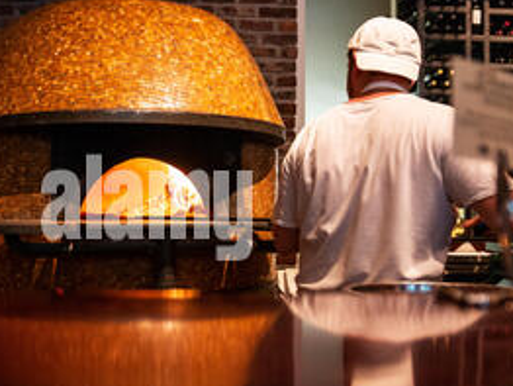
<question>Estimate depth: the blurred white paper.</question>
<answer>1.51 m.</answer>
<question>Could you estimate how far the gold mosaic tile dome located at x=59, y=96 is from the camera?</question>
<answer>3.29 m.</answer>
<question>In this image, is the white baseball cap narrower than 0.3 m?</question>
<answer>Yes.</answer>
<question>What's the camera depth reading for the white baseball cap?</question>
<answer>2.40 m.</answer>
